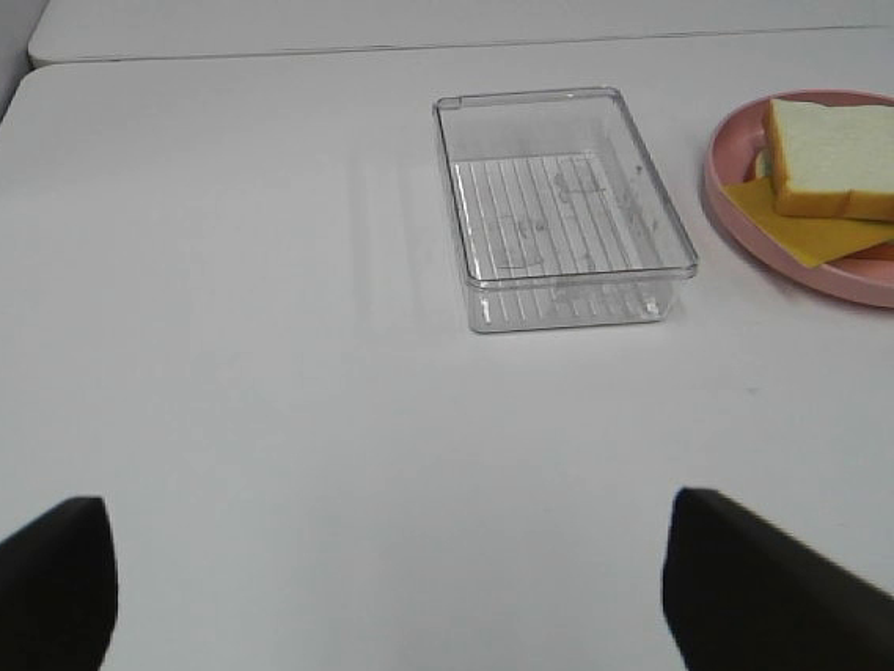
Is the gripper currently to the right of the plate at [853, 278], so that it must move left? Answer yes or no. No
Project the fingertip-to-plate vector onto the approach axis: how long is it, in cm? 34.1 cm
